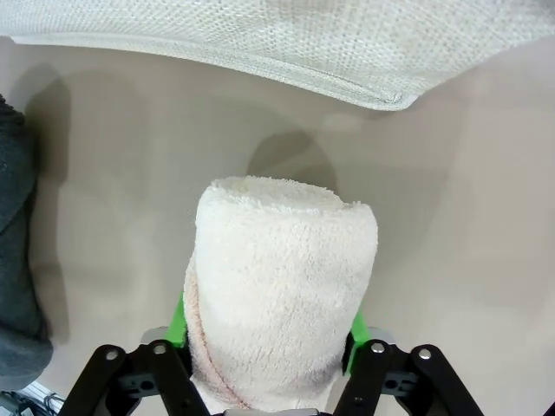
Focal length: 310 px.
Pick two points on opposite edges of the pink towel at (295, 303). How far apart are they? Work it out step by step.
Physical size: about 6.1 cm
Opposite edges: (184, 283), (356, 314)
Size in the image = sqrt((356 - 184)^2 + (314 - 283)^2) = 175 px
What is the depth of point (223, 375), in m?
0.103
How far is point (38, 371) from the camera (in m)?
0.169
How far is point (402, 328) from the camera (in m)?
0.178
